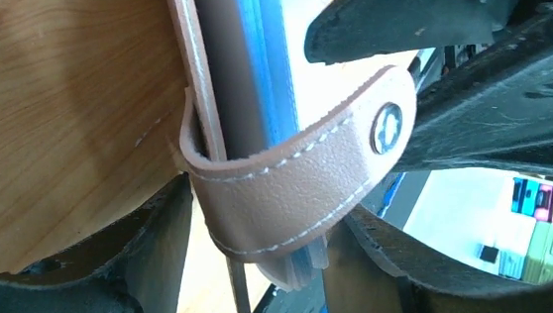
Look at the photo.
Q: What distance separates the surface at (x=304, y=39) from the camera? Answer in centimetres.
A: About 12.6 cm.
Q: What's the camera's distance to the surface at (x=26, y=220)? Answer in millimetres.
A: Looks like 114 mm.
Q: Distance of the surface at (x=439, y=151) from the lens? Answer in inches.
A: Looks like 3.9 in.
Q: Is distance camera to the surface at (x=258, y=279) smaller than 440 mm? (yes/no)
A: Yes.
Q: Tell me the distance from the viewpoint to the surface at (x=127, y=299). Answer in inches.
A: Roughly 2.9 in.
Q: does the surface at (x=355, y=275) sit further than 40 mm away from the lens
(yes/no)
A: Yes.
